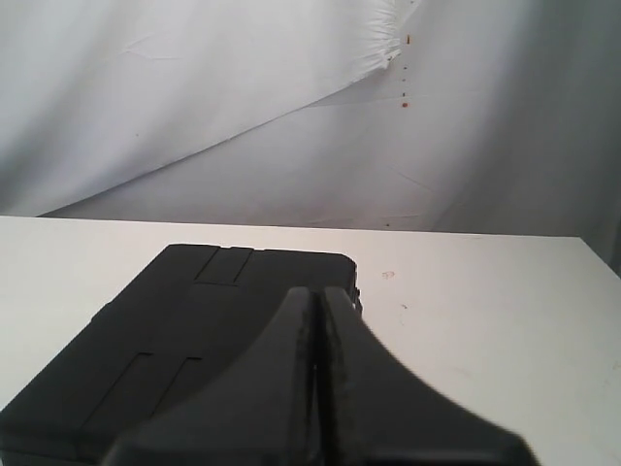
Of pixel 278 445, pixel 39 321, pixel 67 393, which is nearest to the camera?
pixel 278 445

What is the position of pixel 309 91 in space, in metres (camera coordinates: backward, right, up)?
(-0.925, -0.002, 0.236)

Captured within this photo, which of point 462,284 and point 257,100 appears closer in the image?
point 462,284

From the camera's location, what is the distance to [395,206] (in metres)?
1.009

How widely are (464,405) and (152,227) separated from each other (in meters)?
0.507

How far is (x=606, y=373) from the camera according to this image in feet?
1.420

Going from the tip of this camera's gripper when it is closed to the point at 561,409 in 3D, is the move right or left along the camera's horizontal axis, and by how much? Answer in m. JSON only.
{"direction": "right", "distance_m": 0.204}

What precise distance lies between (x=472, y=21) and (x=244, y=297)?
70.3 centimetres

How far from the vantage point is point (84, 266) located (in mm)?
608

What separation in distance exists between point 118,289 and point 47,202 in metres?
0.608

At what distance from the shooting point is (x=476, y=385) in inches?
16.43

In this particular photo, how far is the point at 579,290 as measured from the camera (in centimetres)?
56.2

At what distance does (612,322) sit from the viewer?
0.503 meters

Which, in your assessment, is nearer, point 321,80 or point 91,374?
point 91,374

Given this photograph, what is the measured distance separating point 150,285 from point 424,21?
0.693m

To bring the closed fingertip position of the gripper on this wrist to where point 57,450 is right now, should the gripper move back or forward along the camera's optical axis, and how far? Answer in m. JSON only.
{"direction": "forward", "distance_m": 0.181}

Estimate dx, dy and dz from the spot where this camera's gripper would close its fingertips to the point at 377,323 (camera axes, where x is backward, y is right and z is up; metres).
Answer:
(-0.381, 0.070, -0.081)

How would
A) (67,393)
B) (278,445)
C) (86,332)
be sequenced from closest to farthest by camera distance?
(278,445) < (67,393) < (86,332)

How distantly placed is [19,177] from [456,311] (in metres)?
0.938

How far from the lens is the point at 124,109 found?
0.950m

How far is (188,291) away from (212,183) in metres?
0.587

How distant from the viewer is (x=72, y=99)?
0.946 m

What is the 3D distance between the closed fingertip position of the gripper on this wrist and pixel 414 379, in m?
0.047

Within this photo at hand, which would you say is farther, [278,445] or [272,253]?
[272,253]

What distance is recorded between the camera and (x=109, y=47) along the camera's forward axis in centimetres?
90.4

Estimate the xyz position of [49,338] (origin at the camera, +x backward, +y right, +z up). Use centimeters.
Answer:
(-47.4, -25.5, -12.2)

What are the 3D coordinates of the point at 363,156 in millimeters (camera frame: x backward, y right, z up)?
(-974, 109, 116)
